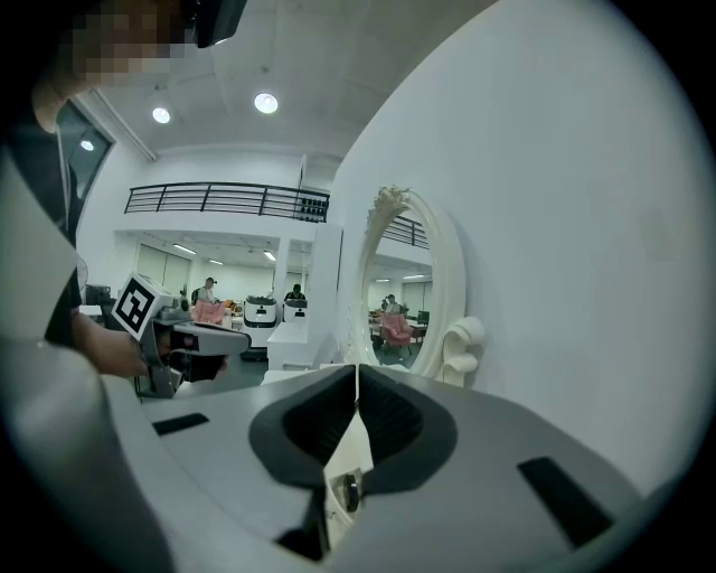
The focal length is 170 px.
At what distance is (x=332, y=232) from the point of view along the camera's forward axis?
5.208 ft

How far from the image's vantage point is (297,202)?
3591 mm

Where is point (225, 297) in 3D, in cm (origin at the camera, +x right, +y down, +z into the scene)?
(-434.2, 40.1, 470.5)

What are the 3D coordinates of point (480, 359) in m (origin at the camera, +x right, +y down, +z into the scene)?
(0.224, 0.137, 0.254)

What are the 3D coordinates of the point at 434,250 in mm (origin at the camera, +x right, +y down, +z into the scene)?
(160, -73, 329)

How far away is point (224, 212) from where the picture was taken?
2.977m

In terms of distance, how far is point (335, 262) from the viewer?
1.574 meters

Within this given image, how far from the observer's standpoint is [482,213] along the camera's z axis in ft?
0.900

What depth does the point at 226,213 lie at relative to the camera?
2995 millimetres

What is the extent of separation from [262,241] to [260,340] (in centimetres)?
227.8

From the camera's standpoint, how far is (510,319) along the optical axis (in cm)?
21.4

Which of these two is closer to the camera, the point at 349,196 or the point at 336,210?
the point at 349,196

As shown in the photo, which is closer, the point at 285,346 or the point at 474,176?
the point at 474,176

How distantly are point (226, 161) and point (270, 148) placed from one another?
4.004 ft

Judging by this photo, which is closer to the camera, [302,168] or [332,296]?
[332,296]

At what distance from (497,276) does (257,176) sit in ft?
16.490

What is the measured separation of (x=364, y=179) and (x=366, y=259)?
30.22 inches

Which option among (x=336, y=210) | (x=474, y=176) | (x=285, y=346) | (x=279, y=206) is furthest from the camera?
(x=279, y=206)

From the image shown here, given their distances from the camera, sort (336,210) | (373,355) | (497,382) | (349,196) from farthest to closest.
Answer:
(336,210) → (349,196) → (373,355) → (497,382)

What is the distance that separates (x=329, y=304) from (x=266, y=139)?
4789 millimetres

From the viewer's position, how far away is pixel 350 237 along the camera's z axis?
1.316 meters

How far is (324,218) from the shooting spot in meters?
3.727

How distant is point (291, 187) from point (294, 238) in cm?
154.3
